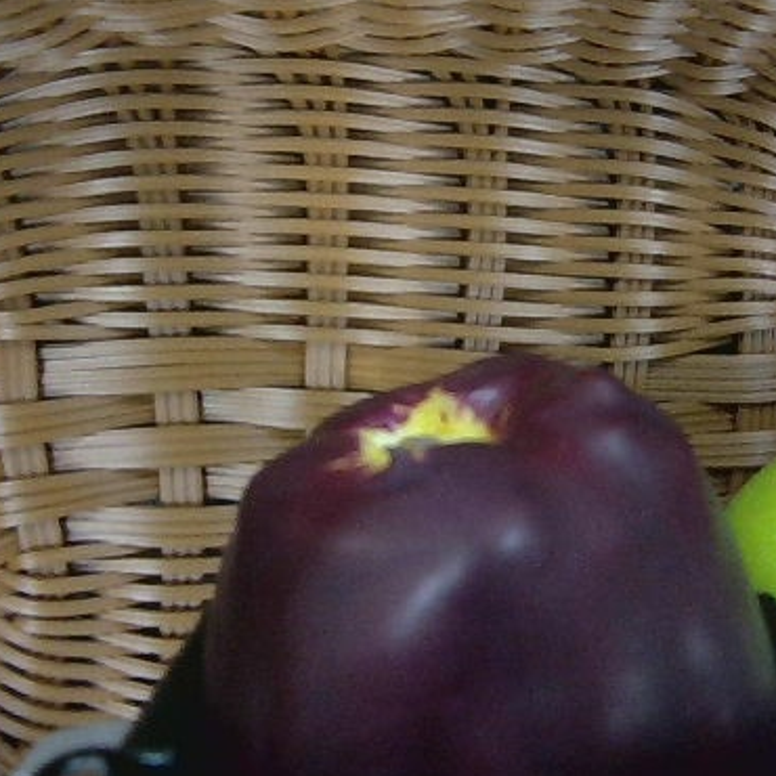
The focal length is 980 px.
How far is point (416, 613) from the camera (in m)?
0.112
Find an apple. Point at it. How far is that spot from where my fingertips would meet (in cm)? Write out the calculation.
Where the fingertips would meet: pixel (482, 634), depth ≈ 16.0 cm
Apple: pixel (483, 586), depth ≈ 11.4 cm
Ahead = object depth − fingertip depth = 11.4 − 16.0 = -4.6 cm
Right of the fingertips ≈ -0.3 cm
Down from the fingertips ≈ -2.2 cm
Total distance = √(ahead² + right² + down²) = √((-4.6)² + (-0.3)² + (-2.2)²) = 5.1 cm
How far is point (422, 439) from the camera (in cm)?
13.2
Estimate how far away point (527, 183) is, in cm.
21.7
